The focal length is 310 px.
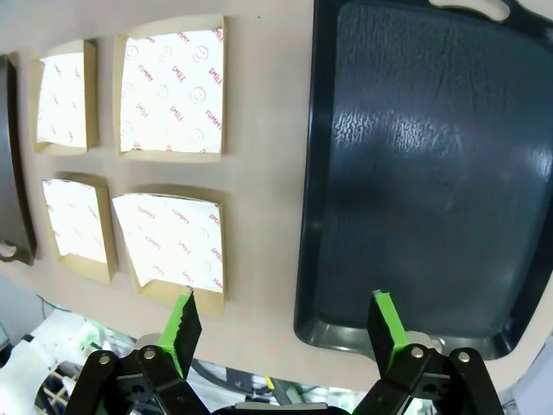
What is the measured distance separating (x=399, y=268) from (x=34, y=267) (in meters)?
0.650

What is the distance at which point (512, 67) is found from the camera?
0.710 ft

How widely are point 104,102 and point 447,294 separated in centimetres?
46.9

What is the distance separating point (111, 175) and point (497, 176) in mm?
446

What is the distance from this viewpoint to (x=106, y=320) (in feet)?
1.575

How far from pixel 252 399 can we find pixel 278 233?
1.764ft

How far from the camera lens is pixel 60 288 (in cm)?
48.9

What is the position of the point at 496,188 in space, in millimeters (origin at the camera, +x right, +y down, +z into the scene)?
(220, -26, 261)

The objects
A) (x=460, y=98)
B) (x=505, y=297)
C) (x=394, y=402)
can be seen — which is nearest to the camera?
(x=394, y=402)

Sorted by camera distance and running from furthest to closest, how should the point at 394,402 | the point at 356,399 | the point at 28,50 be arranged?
the point at 356,399, the point at 28,50, the point at 394,402

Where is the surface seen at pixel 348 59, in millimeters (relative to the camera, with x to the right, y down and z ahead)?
(65, -141, 256)

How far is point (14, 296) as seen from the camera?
215.6 cm

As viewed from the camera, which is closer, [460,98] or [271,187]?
[460,98]

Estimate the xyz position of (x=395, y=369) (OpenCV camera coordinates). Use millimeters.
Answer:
(45, 58, 103)

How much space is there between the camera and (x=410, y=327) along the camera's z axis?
1.106 ft

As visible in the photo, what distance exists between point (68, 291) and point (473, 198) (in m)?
0.644

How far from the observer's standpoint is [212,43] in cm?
28.2

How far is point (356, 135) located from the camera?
0.279 meters

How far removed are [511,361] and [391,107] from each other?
39.6cm

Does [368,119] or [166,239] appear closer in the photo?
[368,119]

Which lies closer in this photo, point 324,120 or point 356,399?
point 324,120

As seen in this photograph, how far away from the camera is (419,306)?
32.5 cm

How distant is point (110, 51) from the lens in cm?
30.8
